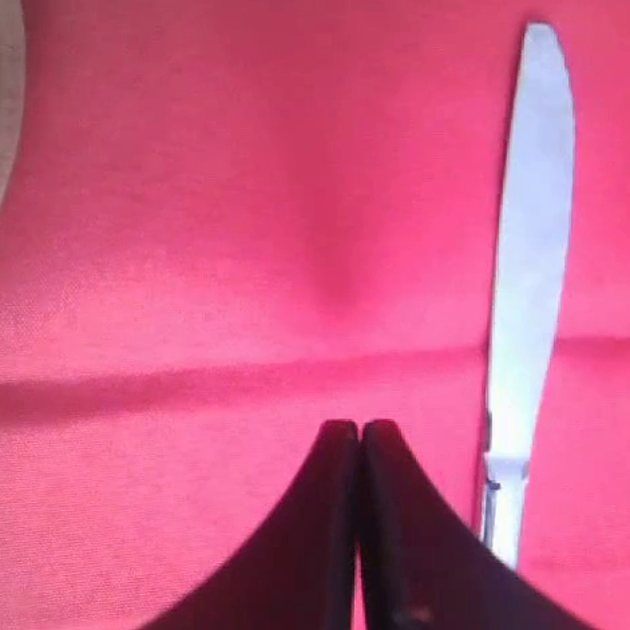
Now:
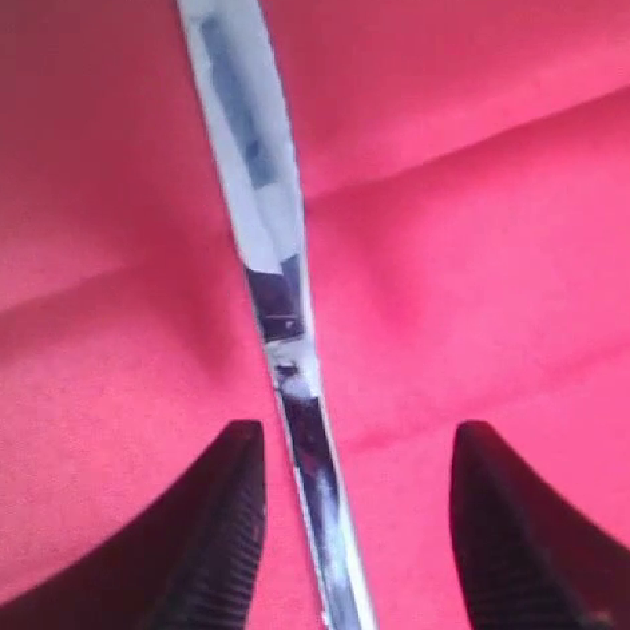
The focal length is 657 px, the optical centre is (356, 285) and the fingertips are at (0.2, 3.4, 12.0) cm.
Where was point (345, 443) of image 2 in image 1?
[525, 558]
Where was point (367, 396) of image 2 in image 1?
[555, 525]
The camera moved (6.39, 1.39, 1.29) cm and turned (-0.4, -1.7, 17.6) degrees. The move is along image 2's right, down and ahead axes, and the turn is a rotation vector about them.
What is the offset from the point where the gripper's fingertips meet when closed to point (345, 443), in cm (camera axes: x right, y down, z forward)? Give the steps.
Match in image 1: (525, 558)
Lens distortion: small
With the camera's turn undone = (525, 558) rotated by (0.4, 1.7, -17.6) degrees = (620, 488)
Parallax in x = 620 - 345 = 275 px
Pixels from centre = 620 - 356 = 264 px
Depth = (focal length * move right - pixels from centre * move ahead) / parallax = (657 * 6.39 - 264 * 1.29) / 275 = (4198.23 - 340.56) / 275 = 3857.67 / 275 = 14.0 cm
Right of the camera = (x - centre x) * depth / focal length = (345 - 356) * 14.0 / 657 = -0.2 cm
Down from the camera = (y - centre y) * depth / focal length = (443 - 285) * 14.0 / 657 = 3.4 cm
From the fingertips = (right, down, depth) - fingertips = (-0.2, 3.4, 14.0) - (0.2, 3.4, 12.0) = (-0.4, 0.0, 2.0) cm
Would closing now pinch that exact spot? no
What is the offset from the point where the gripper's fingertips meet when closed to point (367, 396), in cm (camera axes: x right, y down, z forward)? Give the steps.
Match in image 1: (555, 525)
Lens distortion: small
With the camera's turn undone = (555, 525) rotated by (0.4, 1.7, -17.6) degrees = (639, 448)
Parallax in x = 639 - 367 = 272 px
Pixels from centre = 639 - 356 = 283 px
Depth = (focal length * move right - pixels from centre * move ahead) / parallax = (657 * 6.39 - 283 * 1.29) / 272 = (4198.23 - 365.07) / 272 = 3833.16 / 272 = 14.1 cm
Right of the camera = (x - centre x) * depth / focal length = (367 - 356) * 14.1 / 657 = 0.2 cm
Down from the camera = (y - centre y) * depth / focal length = (396 - 285) * 14.1 / 657 = 2.4 cm
From the fingertips = (right, down, depth) - fingertips = (0.2, 2.4, 14.1) - (0.2, 3.4, 12.0) = (0.0, -1.0, 2.1) cm
Would closing now pinch that exact spot? no
